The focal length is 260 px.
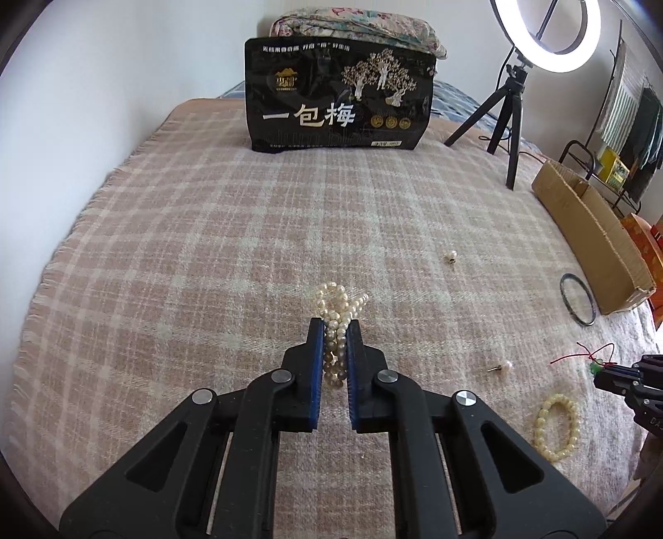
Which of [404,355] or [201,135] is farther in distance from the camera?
[201,135]

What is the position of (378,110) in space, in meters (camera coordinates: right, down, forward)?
(0.057, -0.190, 0.278)

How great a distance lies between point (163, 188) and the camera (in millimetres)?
226

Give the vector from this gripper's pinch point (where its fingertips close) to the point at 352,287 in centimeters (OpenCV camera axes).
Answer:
(1.4, -1.8, 4.4)

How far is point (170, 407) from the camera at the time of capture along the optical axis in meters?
0.110

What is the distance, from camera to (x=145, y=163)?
25.9 cm

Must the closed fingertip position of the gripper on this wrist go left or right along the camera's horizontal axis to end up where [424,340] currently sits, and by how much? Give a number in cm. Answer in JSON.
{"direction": "right", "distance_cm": 6.0}

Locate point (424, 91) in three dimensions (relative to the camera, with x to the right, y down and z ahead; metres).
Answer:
(0.119, -0.223, 0.265)

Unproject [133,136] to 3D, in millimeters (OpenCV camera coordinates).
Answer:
(-313, -198, 275)

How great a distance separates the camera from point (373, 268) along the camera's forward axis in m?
0.187

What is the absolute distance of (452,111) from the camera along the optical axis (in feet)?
2.068

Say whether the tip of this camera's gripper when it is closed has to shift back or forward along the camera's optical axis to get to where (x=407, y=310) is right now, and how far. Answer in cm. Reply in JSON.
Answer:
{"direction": "forward", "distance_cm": 3.7}

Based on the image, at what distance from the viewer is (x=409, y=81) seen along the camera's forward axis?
0.256m

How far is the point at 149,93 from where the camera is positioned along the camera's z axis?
0.274 metres

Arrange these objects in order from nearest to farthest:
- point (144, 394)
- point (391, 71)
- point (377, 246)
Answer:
point (144, 394), point (377, 246), point (391, 71)

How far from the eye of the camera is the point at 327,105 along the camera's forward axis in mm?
262

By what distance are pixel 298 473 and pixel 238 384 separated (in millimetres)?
61

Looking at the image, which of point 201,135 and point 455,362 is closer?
point 455,362

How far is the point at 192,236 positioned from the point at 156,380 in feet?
0.385

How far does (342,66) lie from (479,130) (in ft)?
1.388

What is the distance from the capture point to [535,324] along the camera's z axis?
0.166 m

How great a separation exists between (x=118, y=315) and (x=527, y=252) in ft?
1.259

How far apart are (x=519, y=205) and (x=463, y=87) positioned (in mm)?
1551

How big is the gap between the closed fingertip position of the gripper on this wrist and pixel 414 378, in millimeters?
62

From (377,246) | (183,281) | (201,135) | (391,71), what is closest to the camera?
(183,281)

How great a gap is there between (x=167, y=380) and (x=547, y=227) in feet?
1.440
